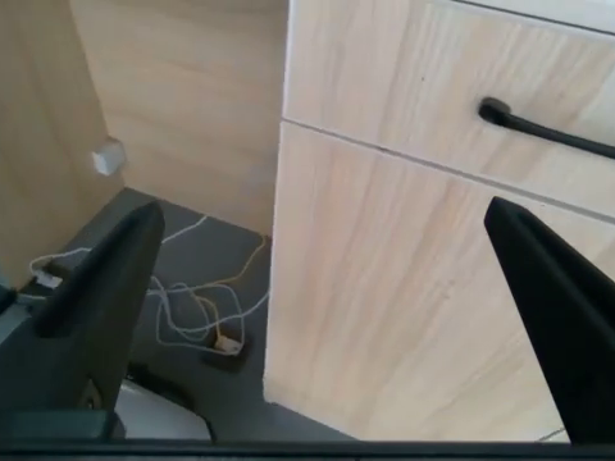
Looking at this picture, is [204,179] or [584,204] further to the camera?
[204,179]

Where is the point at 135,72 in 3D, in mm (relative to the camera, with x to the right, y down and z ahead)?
(-457, -419, 1087)

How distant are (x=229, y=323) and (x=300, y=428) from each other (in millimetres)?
341

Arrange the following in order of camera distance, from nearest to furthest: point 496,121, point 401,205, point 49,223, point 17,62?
point 496,121 < point 401,205 < point 17,62 < point 49,223

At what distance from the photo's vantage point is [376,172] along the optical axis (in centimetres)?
40.4

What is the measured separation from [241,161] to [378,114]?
89.2cm

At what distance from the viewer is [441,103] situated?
1.084 feet

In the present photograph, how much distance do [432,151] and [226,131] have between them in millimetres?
864

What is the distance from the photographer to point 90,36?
1.05m

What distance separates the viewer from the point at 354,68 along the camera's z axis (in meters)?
0.33

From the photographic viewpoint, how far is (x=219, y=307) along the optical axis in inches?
47.99

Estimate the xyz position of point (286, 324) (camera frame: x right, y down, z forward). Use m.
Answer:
(-0.038, 0.162, 0.720)

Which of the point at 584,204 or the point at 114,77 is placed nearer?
the point at 584,204

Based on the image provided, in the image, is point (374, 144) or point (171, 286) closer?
point (374, 144)

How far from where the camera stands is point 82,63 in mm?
1105

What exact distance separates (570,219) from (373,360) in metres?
0.42

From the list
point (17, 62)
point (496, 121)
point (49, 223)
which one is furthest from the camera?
point (49, 223)

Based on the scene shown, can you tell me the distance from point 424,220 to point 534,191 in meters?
0.10

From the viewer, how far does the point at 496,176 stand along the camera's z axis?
1.195ft

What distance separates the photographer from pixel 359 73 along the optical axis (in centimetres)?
33.3

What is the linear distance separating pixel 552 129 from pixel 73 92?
1.18 meters

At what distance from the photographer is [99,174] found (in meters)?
1.31

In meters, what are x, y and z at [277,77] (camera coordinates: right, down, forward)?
(-0.071, -0.354, 0.961)
